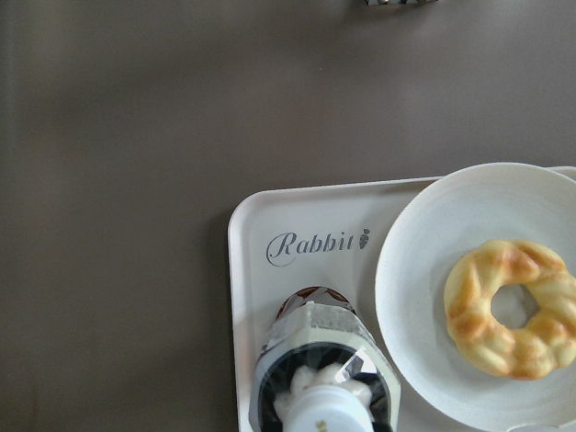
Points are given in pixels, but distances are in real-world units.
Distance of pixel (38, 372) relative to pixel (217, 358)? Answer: Approx. 154 mm.
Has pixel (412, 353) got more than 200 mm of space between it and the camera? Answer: Yes.
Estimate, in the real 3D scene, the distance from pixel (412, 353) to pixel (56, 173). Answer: Approx. 339 mm.
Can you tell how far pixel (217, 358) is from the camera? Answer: Approx. 350 mm.
